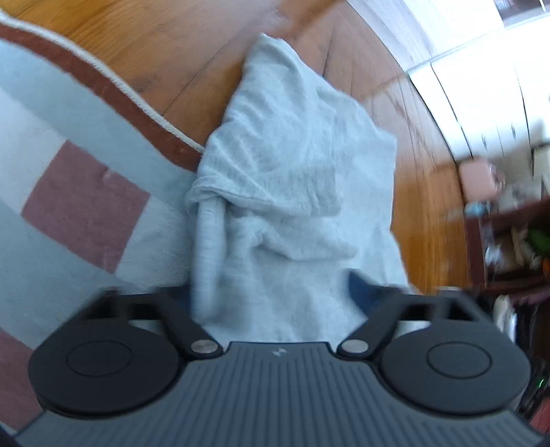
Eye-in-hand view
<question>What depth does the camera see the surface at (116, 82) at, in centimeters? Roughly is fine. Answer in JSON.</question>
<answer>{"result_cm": 13}</answer>
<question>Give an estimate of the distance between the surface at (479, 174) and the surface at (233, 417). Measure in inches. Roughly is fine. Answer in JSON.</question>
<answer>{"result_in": 63}</answer>
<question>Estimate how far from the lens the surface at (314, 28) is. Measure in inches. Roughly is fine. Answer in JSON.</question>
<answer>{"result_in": 14}</answer>
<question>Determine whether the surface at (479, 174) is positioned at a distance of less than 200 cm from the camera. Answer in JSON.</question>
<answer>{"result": true}</answer>
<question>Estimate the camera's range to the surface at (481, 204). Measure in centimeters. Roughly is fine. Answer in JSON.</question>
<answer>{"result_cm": 106}</answer>
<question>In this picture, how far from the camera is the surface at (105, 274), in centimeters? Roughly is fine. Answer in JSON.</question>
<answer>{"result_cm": 12}</answer>
